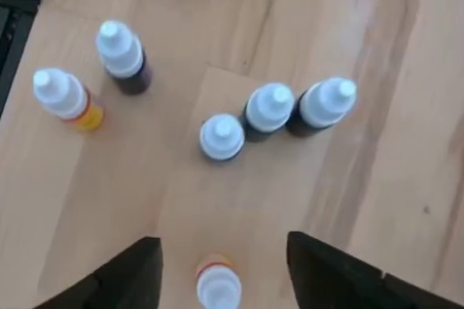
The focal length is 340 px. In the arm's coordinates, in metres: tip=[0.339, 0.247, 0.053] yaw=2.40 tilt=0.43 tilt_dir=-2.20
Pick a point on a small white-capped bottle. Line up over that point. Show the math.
Small white-capped bottle: at (217, 286)
Going straight down, the gripper lands at: (221, 233)
Error right in the picture ~ -0.003 m
Error up in the picture ~ -0.018 m
Picture right, in the arm's axes = (cos(yaw), sin(yaw)) = (cos(2.40), sin(2.40)) = (-0.737, 0.675)
Picture up, in the arm's axes = (-sin(yaw), cos(yaw)) = (-0.675, -0.737)
Move = error right * picture right + error up * picture up = -0.003 * (-0.737, 0.675) + (-0.018) * (-0.675, -0.737) = (0.014, 0.011) m
Target = tip + move = (0.339, 0.247) + (0.014, 0.011) = (0.353, 0.258) m
Length of the move = sqrt(0.014**2 + 0.011**2) = 0.018 m
Lined up to begin with (within 0.02 m)? 0.018 < 0.02, so yes
